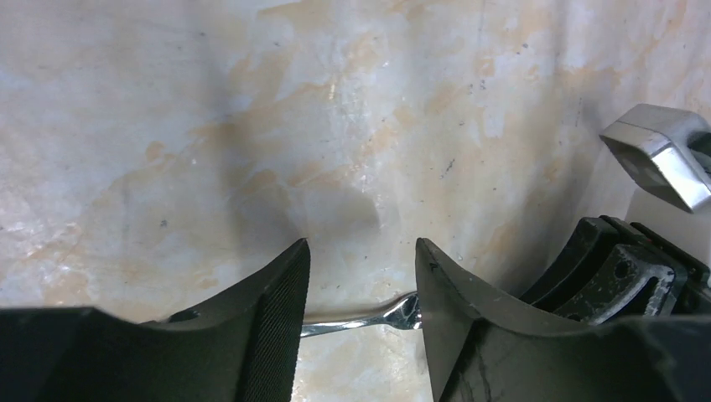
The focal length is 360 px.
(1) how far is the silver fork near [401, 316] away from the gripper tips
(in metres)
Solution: About 0.061 metres
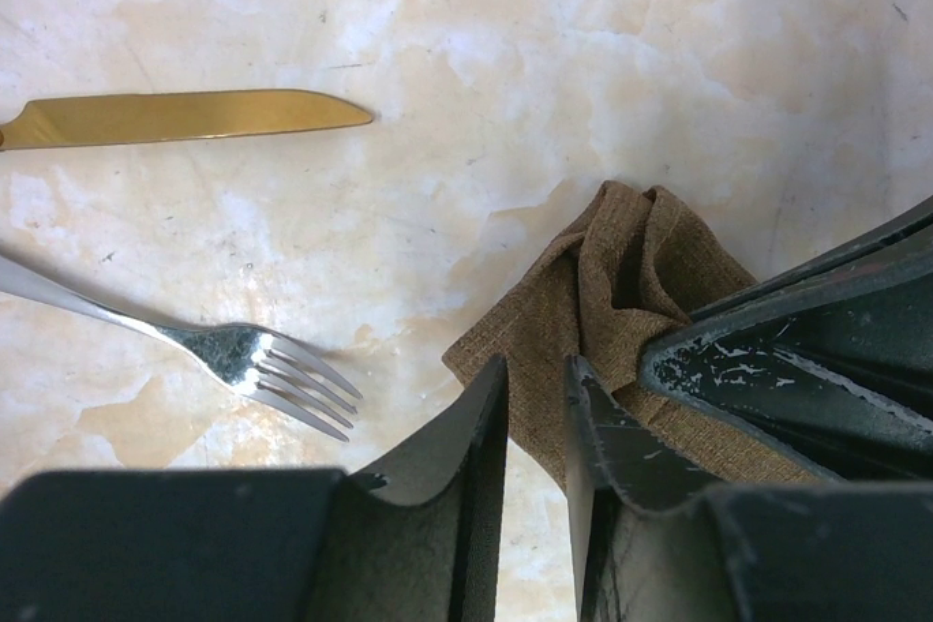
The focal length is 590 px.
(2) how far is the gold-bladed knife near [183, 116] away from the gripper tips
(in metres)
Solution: About 0.134 metres
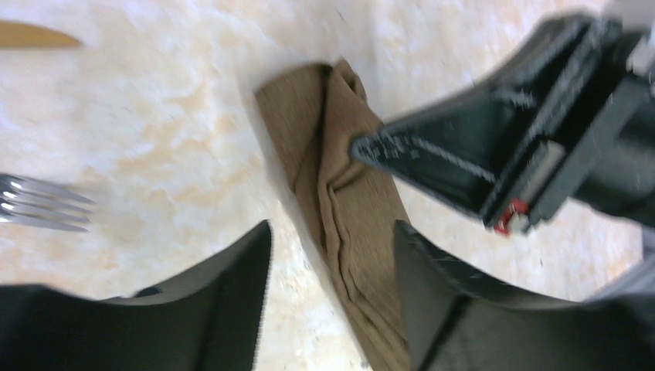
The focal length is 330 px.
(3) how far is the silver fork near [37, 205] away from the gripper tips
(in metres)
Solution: About 0.156 metres
